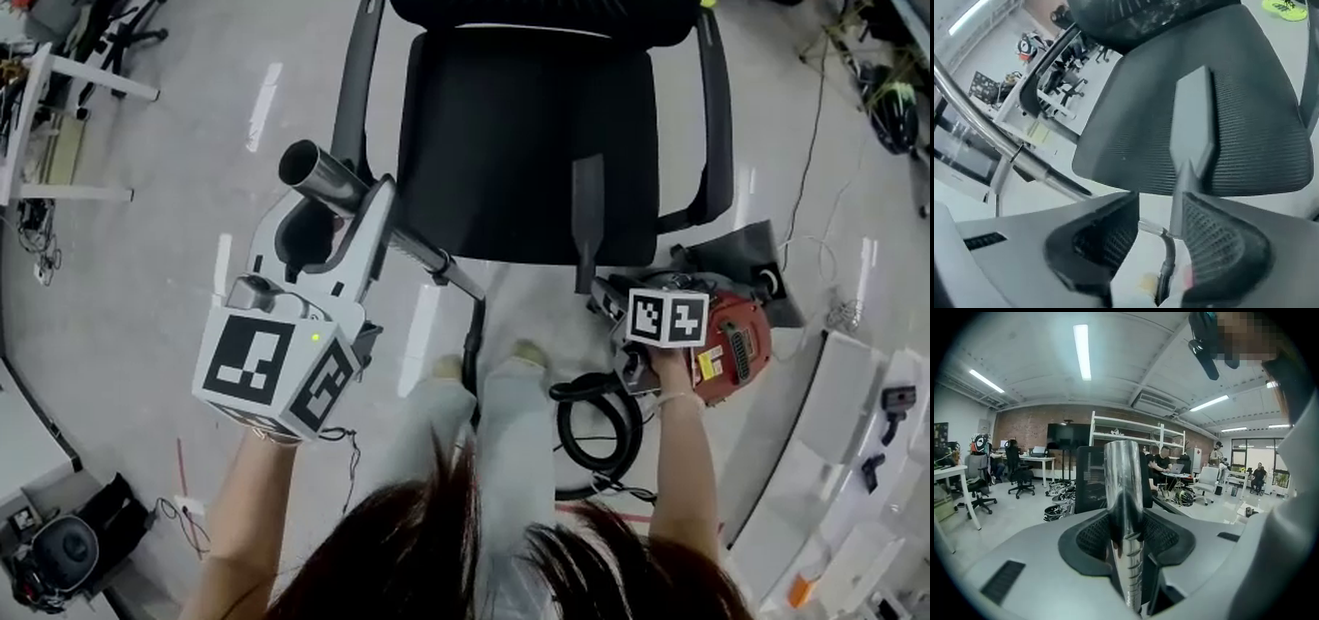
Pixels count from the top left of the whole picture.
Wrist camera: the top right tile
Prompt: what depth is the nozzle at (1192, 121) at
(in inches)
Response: Its depth is about 7.7 in.

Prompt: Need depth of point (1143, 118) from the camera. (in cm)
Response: I'd estimate 30.4 cm.

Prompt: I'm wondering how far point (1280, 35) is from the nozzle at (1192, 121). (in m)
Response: Roughly 1.019 m.

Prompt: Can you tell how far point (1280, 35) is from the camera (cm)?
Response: That's 45.8 cm.

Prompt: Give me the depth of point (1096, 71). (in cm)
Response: Roughly 241.9 cm from the viewpoint.

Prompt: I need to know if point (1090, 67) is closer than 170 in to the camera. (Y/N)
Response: Y.

